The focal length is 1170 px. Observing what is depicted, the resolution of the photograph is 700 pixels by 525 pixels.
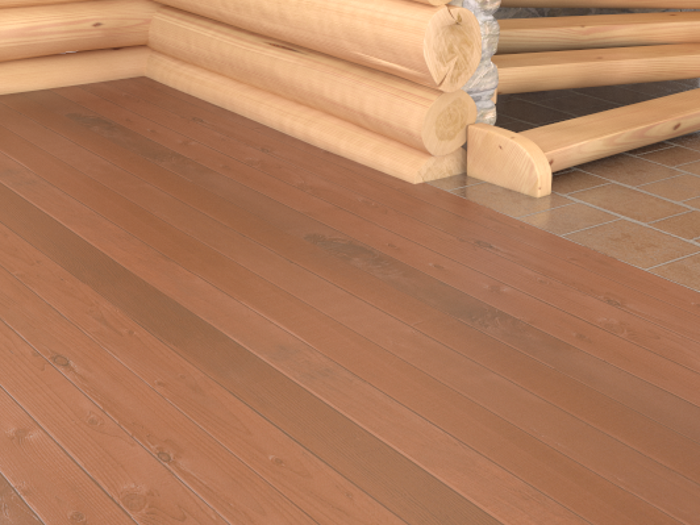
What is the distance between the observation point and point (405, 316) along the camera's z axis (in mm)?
4455

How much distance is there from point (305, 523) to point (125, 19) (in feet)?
18.5

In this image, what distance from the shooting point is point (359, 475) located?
11.2 feet

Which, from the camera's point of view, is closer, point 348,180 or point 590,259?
point 590,259

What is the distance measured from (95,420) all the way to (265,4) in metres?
3.68

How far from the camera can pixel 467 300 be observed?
15.0 feet

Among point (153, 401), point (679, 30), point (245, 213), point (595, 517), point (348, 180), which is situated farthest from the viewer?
point (679, 30)

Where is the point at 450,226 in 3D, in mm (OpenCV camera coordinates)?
(465, -164, 5387)

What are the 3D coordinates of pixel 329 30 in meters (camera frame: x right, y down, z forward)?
(-0.10, -1.23, 6.35)

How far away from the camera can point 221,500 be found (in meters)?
3.30

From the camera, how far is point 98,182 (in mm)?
6069

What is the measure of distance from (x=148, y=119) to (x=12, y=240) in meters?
2.10

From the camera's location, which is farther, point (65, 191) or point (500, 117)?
point (500, 117)

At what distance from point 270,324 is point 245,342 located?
18 cm

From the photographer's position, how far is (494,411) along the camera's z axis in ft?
12.3

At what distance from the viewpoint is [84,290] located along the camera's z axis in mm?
4749

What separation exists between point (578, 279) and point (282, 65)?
2.82 metres

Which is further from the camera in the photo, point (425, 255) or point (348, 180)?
point (348, 180)

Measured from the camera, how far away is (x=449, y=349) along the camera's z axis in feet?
13.7

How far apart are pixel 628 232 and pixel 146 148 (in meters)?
2.79

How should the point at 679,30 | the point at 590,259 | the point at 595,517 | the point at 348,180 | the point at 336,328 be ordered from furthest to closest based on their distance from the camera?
1. the point at 679,30
2. the point at 348,180
3. the point at 590,259
4. the point at 336,328
5. the point at 595,517

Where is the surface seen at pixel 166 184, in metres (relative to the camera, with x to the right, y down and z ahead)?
(-0.91, -0.39, 6.02)

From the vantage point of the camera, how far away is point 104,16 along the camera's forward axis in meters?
8.05
